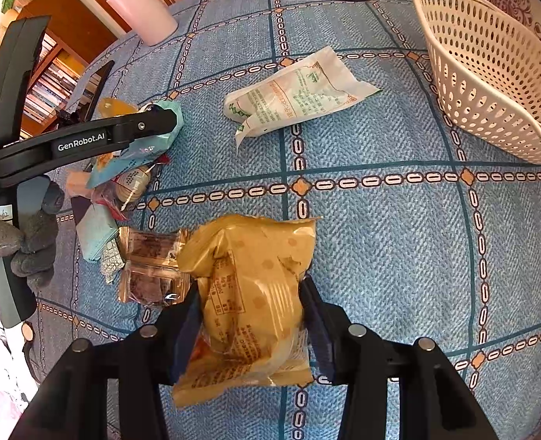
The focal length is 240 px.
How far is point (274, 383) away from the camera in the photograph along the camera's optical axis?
97mm

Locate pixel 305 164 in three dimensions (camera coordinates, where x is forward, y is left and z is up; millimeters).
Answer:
(164, -24, 38)

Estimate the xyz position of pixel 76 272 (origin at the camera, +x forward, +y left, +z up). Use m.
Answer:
(0.207, 0.222, -0.061)

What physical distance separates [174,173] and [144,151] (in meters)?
0.039

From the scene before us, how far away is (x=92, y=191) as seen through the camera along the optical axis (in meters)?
0.190

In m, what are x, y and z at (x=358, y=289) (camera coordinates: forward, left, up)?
(0.135, -0.053, -0.041)

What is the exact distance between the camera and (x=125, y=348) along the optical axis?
0.200 ft

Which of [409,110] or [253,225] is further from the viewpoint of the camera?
[409,110]

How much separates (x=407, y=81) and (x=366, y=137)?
76mm

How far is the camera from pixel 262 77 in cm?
19.6

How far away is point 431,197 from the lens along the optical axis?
0.134 m

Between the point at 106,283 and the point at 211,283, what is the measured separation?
165 millimetres

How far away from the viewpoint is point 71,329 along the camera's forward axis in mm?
192

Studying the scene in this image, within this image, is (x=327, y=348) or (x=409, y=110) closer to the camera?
(x=327, y=348)

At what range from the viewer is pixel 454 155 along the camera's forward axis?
13.4 cm

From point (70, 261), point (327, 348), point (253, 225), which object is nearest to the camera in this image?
point (327, 348)

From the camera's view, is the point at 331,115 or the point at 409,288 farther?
the point at 331,115

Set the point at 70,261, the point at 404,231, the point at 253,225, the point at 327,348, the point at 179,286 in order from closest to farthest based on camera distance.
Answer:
1. the point at 327,348
2. the point at 253,225
3. the point at 404,231
4. the point at 179,286
5. the point at 70,261

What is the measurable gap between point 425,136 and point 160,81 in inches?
11.27

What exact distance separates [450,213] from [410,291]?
0.057 metres

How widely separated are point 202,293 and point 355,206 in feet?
0.343

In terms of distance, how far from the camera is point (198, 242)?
103 mm

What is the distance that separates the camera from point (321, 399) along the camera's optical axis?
0.399ft
